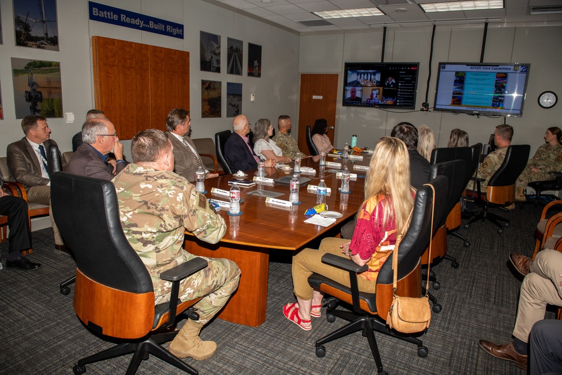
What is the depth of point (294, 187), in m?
3.078
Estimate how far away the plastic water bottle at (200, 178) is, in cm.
326.2
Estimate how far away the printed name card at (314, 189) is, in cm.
352.9
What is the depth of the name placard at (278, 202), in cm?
300.5
